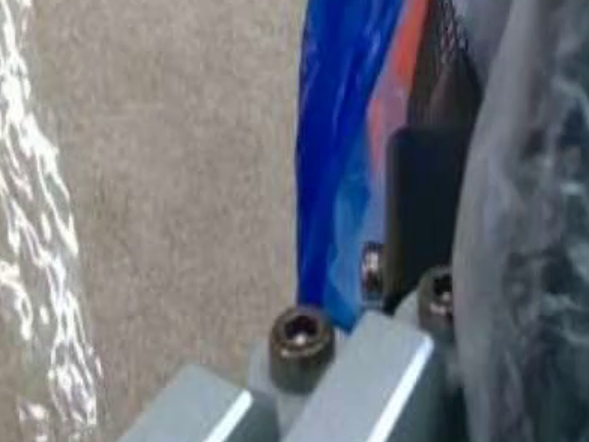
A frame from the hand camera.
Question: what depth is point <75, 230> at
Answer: 428 millimetres

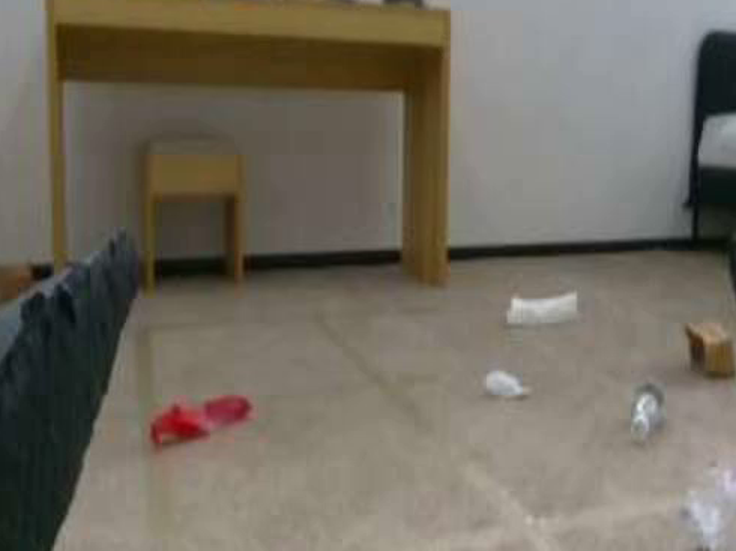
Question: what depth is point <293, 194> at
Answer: 3027 millimetres

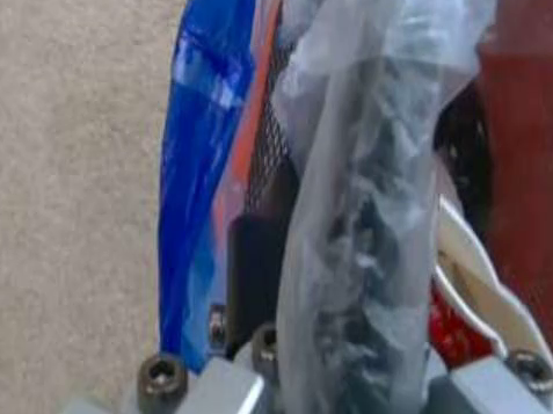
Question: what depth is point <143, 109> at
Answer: 438 millimetres

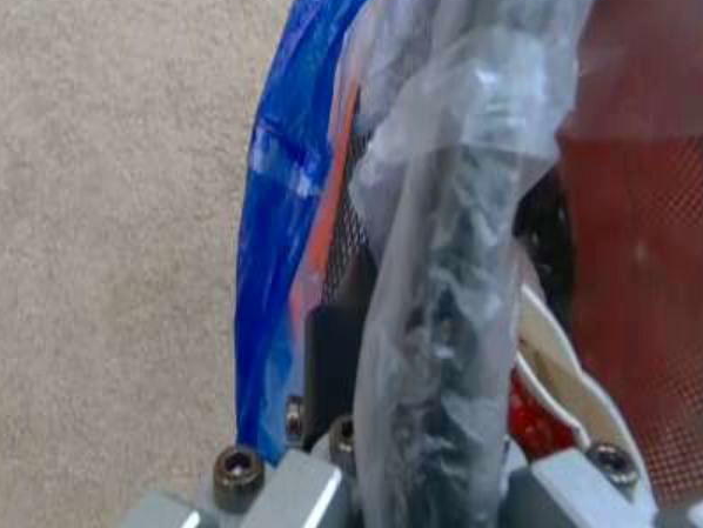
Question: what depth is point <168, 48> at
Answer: 453 millimetres

